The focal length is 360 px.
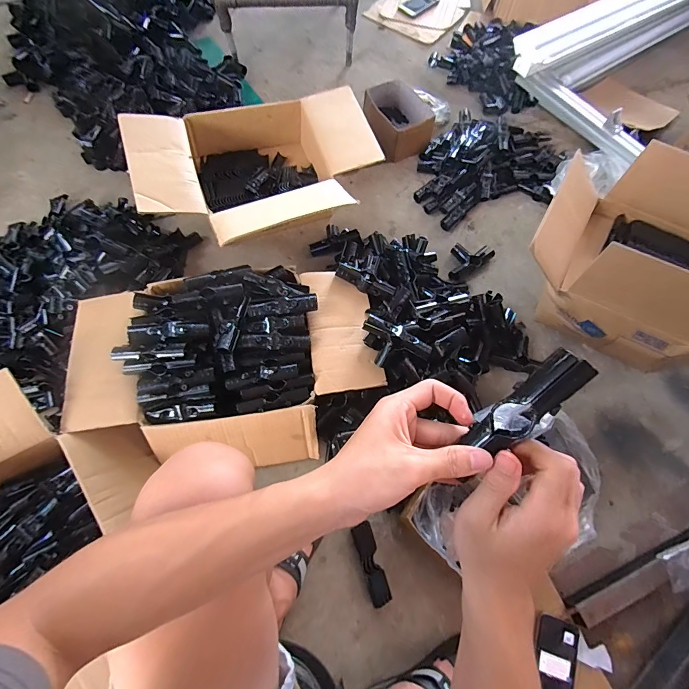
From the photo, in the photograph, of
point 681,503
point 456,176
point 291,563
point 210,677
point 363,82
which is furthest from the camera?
point 363,82

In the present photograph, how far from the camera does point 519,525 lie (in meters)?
0.261

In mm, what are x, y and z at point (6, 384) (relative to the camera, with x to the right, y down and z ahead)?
(-558, 66, 596)

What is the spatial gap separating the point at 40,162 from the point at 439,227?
3.745 ft

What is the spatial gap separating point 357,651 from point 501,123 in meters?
1.327

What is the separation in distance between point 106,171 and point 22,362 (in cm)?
58.4

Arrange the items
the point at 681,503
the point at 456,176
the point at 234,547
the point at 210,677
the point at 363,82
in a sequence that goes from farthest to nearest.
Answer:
the point at 363,82
the point at 456,176
the point at 681,503
the point at 210,677
the point at 234,547

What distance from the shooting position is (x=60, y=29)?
109.3cm

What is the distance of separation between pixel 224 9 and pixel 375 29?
596 millimetres

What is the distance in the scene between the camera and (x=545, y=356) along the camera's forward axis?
35.48 inches

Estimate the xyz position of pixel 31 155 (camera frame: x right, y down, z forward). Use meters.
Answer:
(-0.887, -0.535, 1.025)

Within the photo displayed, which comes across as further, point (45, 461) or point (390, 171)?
point (390, 171)

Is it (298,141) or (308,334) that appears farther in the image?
(298,141)

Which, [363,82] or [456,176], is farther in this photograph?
[363,82]

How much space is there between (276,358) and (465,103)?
1114 millimetres

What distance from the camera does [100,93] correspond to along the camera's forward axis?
0.952 metres

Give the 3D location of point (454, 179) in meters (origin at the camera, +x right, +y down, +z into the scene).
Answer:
(0.305, -0.456, 1.001)

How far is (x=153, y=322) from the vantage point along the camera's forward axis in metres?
0.663

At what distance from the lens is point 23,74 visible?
1111 millimetres

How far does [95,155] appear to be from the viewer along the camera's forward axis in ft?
3.217

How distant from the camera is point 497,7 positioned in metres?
1.352

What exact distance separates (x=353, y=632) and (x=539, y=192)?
117.3 centimetres

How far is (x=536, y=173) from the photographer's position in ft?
3.443
